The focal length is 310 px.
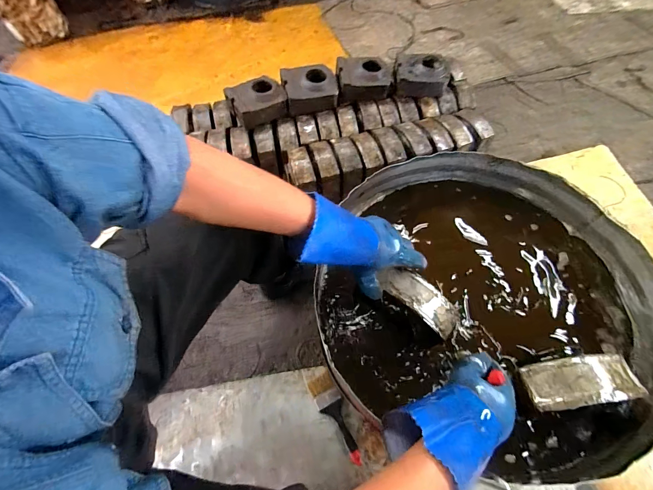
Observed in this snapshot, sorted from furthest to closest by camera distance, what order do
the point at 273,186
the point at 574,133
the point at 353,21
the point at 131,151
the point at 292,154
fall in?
1. the point at 353,21
2. the point at 574,133
3. the point at 292,154
4. the point at 273,186
5. the point at 131,151

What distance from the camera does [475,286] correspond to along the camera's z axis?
0.610 metres

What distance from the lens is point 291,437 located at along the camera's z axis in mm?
752

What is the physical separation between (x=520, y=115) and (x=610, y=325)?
45.78 inches

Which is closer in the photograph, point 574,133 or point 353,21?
point 574,133

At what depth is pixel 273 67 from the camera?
5.509 feet

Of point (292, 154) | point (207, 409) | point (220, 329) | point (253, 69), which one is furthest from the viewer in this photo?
point (253, 69)

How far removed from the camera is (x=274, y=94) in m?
1.077

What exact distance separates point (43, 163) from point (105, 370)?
169 mm

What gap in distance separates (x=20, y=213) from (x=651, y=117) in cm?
210.0

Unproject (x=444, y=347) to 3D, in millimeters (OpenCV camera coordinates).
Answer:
(217, 187, 561)

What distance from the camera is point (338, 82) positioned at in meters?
1.090

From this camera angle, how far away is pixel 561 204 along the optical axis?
644 millimetres

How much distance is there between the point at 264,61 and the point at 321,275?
1.515 meters

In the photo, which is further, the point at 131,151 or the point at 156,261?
the point at 156,261

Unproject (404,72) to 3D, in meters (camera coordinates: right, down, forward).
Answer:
(0.285, -0.633, 1.121)

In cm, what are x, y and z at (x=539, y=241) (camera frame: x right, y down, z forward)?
(45.4, -0.6, 65.1)

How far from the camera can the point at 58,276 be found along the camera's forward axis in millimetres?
233

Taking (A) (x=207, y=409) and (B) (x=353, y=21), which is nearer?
(A) (x=207, y=409)

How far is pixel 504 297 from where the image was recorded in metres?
0.597

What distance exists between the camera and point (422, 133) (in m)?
1.055

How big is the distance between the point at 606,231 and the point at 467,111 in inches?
28.29

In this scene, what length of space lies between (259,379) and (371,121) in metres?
0.918
